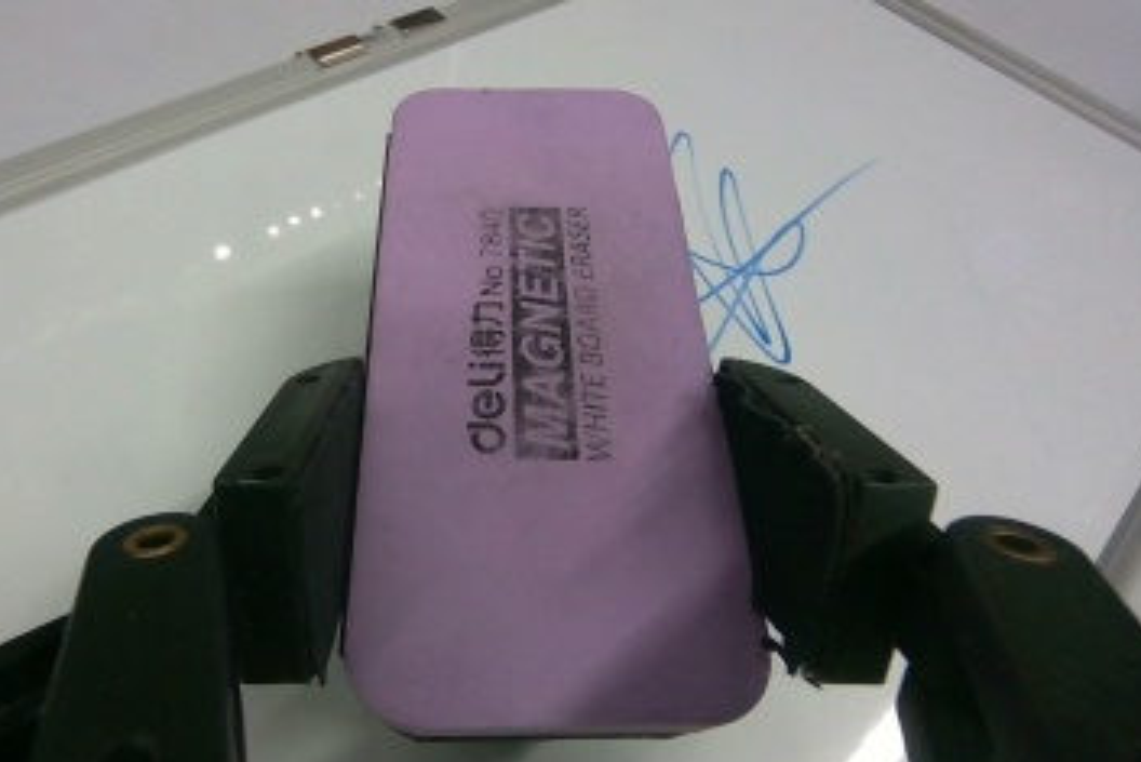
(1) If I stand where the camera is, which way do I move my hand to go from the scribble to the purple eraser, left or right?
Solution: left
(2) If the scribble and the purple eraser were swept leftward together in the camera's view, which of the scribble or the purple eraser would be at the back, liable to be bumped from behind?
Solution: the scribble
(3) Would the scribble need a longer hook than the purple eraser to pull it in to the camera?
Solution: yes
